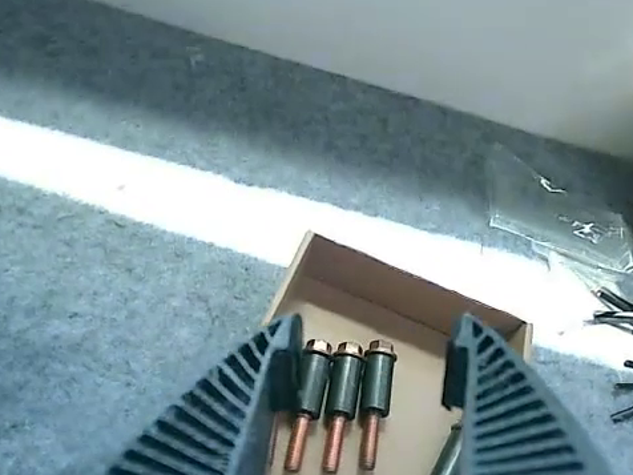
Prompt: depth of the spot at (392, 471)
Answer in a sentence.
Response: It's 34.6 cm away.

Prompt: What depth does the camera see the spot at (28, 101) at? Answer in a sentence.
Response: It's roughly 43.6 cm from the lens.

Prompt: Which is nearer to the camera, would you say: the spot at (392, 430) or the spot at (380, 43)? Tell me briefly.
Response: The spot at (392, 430), I think.

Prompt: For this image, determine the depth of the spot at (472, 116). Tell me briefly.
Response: Roughly 53.4 cm.

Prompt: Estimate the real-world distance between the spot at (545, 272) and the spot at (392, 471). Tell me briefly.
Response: About 20.2 cm.

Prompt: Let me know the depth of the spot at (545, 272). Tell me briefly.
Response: Estimated at 45.4 cm.

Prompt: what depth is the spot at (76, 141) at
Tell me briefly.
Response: Looks like 42.6 cm.

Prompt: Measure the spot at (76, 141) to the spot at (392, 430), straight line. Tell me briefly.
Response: Roughly 28.7 cm.

